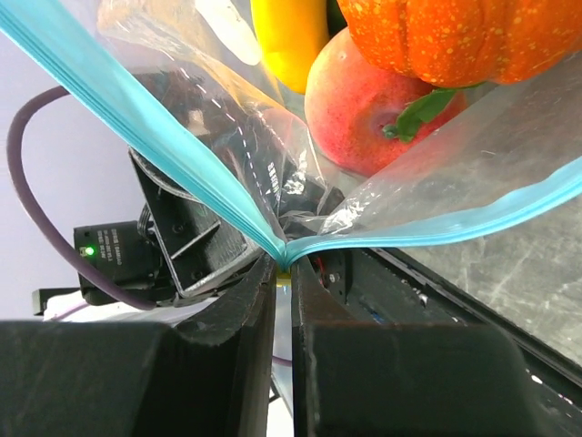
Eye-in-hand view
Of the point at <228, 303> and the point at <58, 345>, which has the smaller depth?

The point at <58, 345>.

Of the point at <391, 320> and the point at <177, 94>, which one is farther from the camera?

The point at <391, 320>.

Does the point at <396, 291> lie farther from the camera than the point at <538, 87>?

Yes.

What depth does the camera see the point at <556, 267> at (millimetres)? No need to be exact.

Around 186 mm.

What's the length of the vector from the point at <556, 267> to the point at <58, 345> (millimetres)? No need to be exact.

Around 220 mm.

